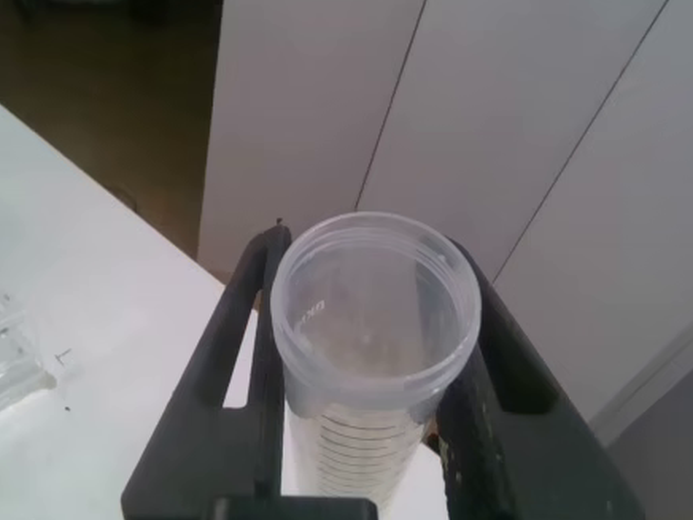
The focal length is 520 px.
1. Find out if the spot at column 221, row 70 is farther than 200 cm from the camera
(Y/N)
N
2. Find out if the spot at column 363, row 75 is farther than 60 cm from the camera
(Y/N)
Y
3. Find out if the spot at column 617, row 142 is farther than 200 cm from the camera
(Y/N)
N
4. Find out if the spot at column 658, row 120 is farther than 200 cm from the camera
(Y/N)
N
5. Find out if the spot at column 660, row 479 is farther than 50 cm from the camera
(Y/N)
Y
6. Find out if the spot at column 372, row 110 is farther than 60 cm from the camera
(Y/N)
Y
